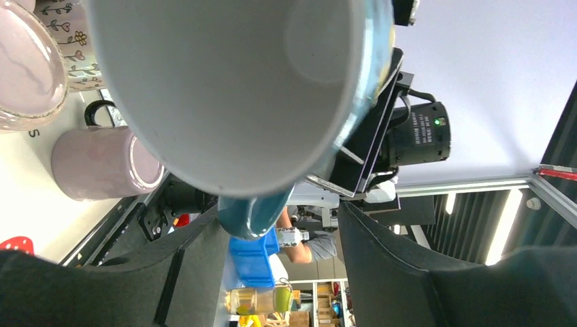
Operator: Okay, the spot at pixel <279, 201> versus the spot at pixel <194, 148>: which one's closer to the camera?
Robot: The spot at pixel <194, 148>
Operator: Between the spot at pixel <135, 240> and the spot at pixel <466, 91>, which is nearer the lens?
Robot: The spot at pixel <135, 240>
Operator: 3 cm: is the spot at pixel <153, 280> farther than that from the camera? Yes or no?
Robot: Yes
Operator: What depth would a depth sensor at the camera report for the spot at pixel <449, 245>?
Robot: 347.2 cm
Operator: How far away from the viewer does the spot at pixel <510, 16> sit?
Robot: 64.3 cm
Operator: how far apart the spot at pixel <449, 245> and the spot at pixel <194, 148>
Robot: 400.6 cm
